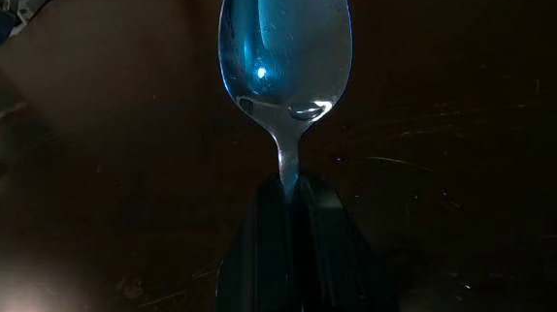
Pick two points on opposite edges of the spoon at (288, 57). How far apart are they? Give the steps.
Physical size ≈ 4.4 cm
Edge pixels: (219, 57), (351, 57)
Size in pixels = 351 − 219 = 132 px
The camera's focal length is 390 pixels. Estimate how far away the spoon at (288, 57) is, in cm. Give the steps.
Distance = focal length × physical size ÷ size in pixels = 390 × 4.4 ÷ 132 = 13.0 cm
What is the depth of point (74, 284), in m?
0.213
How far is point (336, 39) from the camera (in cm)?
12.4
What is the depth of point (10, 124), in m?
0.390
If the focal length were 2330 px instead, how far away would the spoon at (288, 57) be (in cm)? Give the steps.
Distance = focal length × physical size ÷ size in pixels = 2330 × 4.4 ÷ 132 = 77.7 cm
